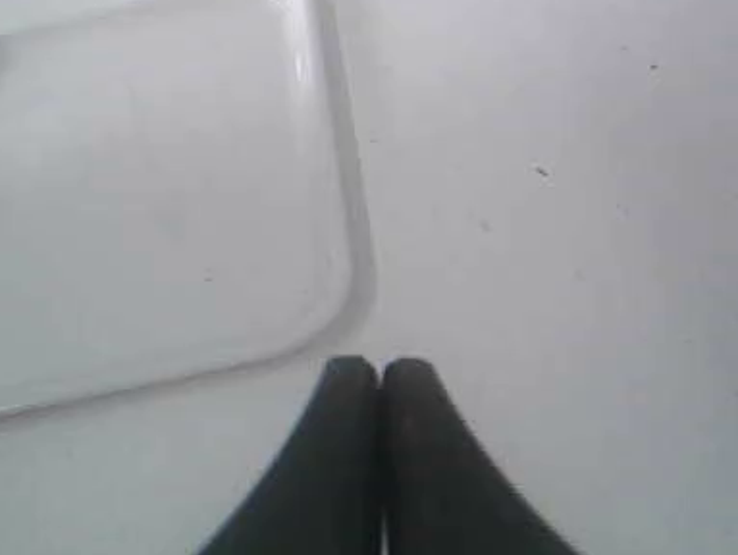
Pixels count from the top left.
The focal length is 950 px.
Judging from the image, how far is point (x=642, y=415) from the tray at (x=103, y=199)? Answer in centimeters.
22.3
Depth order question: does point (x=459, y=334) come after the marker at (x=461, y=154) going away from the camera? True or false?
No marker in view.
